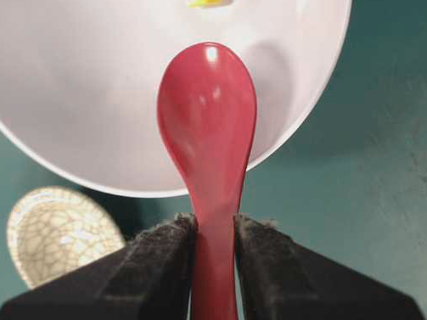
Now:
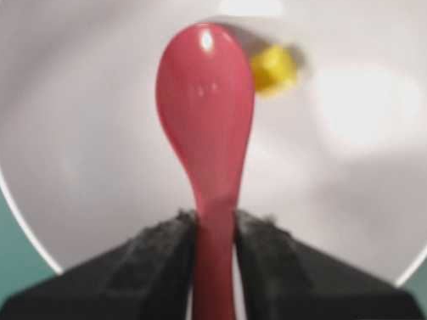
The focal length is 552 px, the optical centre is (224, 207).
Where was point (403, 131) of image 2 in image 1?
[306, 20]
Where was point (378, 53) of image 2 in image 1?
out of view
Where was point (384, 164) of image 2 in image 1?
[289, 51]
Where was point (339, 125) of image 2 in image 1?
[258, 17]
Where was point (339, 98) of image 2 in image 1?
out of view
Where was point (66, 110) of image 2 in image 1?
out of view
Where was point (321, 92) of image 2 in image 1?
out of view
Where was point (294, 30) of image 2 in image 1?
out of view
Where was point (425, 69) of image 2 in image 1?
out of view
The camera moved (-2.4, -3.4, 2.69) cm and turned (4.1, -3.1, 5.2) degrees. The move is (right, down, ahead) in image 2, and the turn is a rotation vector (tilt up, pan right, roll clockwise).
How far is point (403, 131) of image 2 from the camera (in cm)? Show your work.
In image 1: (306, 20)
Lens distortion: small
Without the rotation = (306, 20) rotated by (-4.1, 3.1, -5.2) degrees = (319, 54)
Disparity in x = 319 − 403 = -84 px
Pixels from centre = 319 − 224 = 95 px
Depth = (focal length × move right − pixels from centre × move ahead) / disparity = (552 × (-2.4) − 95 × 2.69) / (-84) = (-1324.8 − 255.55) / (-84) = -1580.35 / (-84) = 18.8 cm
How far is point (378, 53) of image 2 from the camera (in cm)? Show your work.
In image 1: out of view, so can't triangulate
Estimated depth ≈ 19.1 cm
